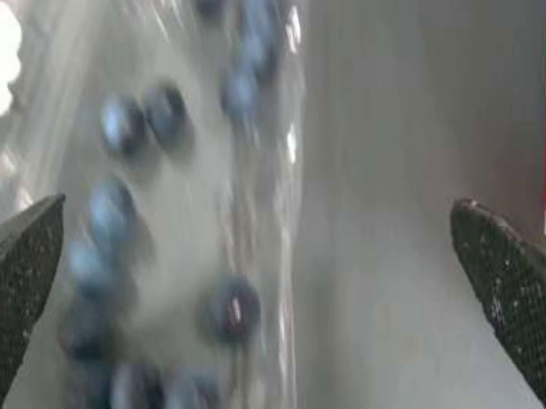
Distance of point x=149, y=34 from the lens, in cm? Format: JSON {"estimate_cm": 26.5}
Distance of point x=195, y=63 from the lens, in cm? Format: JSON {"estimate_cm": 25.8}
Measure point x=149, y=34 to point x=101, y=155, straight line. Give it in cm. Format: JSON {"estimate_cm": 6.9}
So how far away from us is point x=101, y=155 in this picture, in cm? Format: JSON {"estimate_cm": 22.8}
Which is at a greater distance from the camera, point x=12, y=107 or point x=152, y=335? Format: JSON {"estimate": "point x=12, y=107"}
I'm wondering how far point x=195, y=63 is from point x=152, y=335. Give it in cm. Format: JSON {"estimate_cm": 12.0}
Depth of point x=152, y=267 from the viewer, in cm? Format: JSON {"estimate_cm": 20.5}
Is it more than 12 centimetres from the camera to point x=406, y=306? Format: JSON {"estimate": true}
